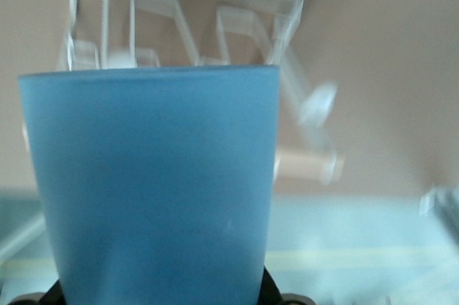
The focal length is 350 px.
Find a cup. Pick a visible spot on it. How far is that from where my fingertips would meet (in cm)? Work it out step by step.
Where the fingertips would meet: pixel (171, 267), depth ≈ 16.4 cm
Cup: pixel (152, 157), depth ≈ 8.5 cm
Ahead = object depth - fingertip depth = 8.5 - 16.4 = -7.9 cm
Right of the fingertips ≈ 0.1 cm
Down from the fingertips ≈ -5.7 cm
Total distance = √(ahead² + right² + down²) = √((-7.9)² + 0.1² + (-5.7)²) = 9.7 cm
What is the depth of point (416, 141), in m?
0.61
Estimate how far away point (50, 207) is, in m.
0.10
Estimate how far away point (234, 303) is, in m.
0.11
